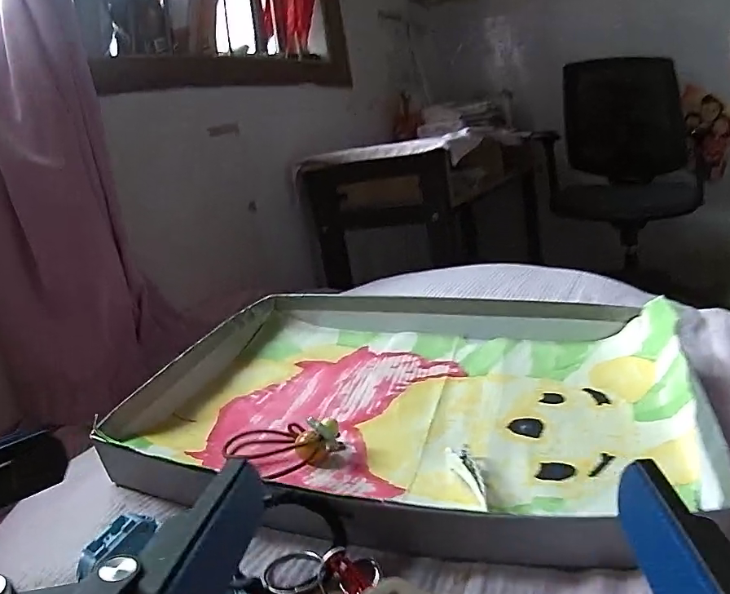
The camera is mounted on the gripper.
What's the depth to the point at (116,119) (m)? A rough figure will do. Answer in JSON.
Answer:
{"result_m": 0.79}
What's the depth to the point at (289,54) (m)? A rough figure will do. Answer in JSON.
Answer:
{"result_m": 1.30}
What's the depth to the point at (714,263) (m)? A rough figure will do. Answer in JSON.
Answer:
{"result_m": 1.75}
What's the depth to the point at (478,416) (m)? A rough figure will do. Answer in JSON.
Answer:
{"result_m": 0.31}
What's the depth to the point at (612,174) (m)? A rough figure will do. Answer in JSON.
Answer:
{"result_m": 1.67}
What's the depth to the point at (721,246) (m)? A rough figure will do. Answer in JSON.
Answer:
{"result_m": 1.72}
